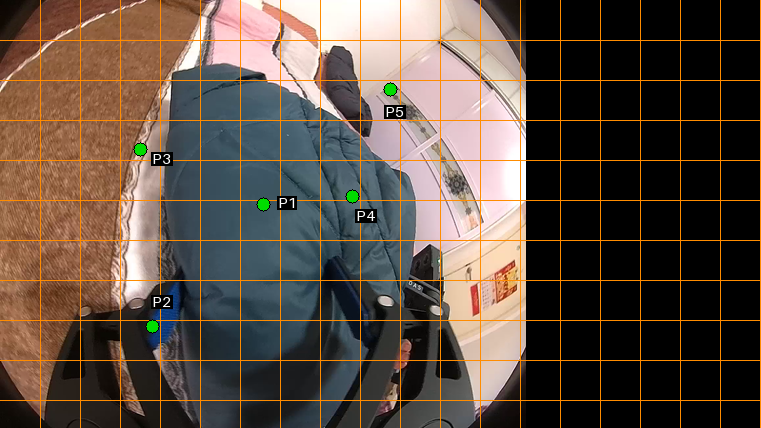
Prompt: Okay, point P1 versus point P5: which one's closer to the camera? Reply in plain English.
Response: From the camera's viewpoint, the closer of point P1 and point P5 is point P1.

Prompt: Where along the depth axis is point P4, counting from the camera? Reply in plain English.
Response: Measured from the camera, point P4 is 13.0 cm away.

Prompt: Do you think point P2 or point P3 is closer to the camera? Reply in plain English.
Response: Of point P2 and point P3, the lower depth value goes to point P2.

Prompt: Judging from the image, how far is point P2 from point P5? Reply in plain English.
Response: Point P5 lies at a distance from point P2 of about 234.6 cm.

